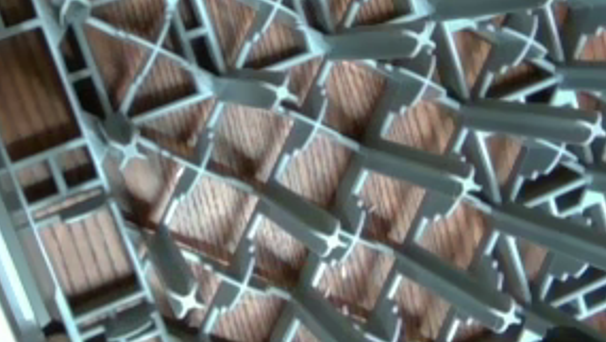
What depth would a depth sensor at the camera report for the surface at (260, 251)? Measure in inches. 13 inches
Could you estimate how far the surface at (137, 298) is from the camera? Measure in inches. 12 inches
From the camera's point of view, which is nearer: the surface at (381, 266) or the surface at (52, 54)? The surface at (52, 54)
Work out how far the surface at (315, 332) is from the camera's viewpoint. Measure in inches. 12 inches
From the camera's point of view, which is nearer: the surface at (88, 137) or the surface at (388, 173)? The surface at (88, 137)
Could you work out the distance between the surface at (137, 298) and the surface at (388, 173)? Measure in inches. 5 inches
What's the spatial distance between the surface at (260, 251) and the surface at (52, 54)? Measure in inches. 5 inches
